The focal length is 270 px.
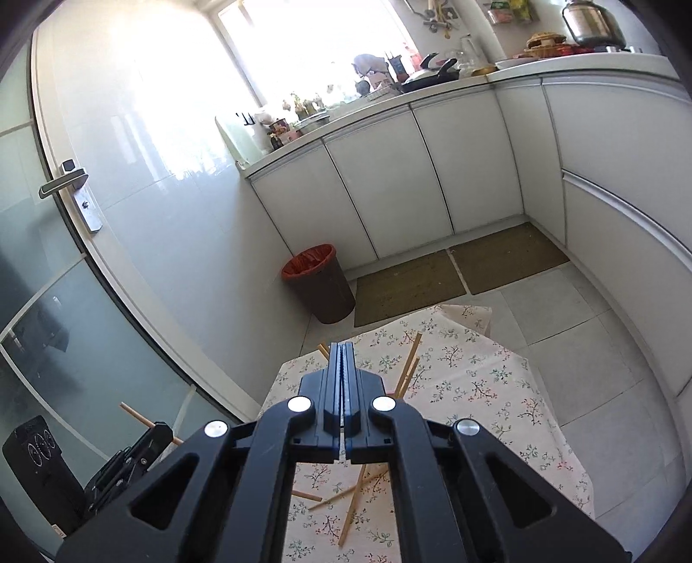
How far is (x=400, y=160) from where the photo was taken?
1.019m

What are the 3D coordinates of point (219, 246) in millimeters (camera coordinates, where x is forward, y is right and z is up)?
(851, -424, 136)

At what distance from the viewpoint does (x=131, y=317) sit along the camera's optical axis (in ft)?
1.287

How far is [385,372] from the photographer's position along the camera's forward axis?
54.7 centimetres

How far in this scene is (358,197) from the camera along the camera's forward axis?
1141mm

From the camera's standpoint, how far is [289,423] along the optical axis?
68mm

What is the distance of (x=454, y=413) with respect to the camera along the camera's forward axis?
0.401 m

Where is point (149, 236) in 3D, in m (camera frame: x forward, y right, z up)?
(0.580, -0.521, 0.134)

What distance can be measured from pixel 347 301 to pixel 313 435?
1.144m

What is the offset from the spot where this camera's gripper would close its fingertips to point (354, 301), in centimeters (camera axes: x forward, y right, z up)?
(112.8, 5.8, -3.5)

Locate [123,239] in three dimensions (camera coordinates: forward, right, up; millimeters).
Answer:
(490, -540, 115)

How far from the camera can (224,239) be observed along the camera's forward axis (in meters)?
0.888

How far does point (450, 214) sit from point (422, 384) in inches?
35.65

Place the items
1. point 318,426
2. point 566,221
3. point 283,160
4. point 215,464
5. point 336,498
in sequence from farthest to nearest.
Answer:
point 283,160 > point 566,221 > point 336,498 > point 318,426 > point 215,464

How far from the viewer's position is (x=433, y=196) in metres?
1.096

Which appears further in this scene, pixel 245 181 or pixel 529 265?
pixel 245 181

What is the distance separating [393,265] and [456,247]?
33.9 cm

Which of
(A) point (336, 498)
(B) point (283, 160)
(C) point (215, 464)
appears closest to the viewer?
(C) point (215, 464)

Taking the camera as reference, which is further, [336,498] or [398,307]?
[398,307]

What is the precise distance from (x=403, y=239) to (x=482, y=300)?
19.41 inches

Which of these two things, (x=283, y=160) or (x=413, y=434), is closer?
(x=413, y=434)

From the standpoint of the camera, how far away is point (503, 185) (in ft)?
3.298

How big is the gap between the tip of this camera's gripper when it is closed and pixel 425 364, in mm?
445

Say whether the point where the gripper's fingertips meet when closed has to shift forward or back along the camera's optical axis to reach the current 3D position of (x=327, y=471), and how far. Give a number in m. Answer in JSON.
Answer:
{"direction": "forward", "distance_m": 0.280}

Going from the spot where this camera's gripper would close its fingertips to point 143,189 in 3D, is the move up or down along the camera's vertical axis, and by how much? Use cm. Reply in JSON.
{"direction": "up", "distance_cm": 31.3}

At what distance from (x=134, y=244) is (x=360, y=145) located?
90.9cm

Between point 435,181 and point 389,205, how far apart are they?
23.8 centimetres
